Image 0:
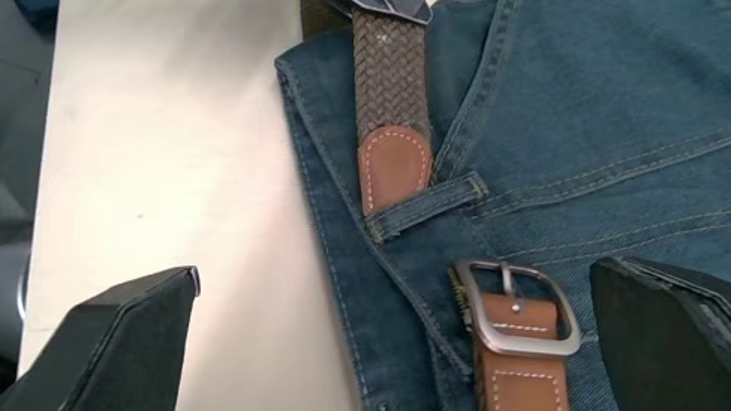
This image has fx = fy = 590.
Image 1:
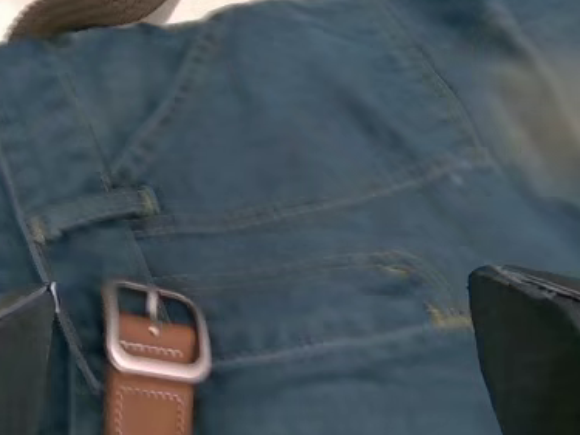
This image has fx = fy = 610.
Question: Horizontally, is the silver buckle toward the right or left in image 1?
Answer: left

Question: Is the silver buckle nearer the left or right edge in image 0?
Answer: right

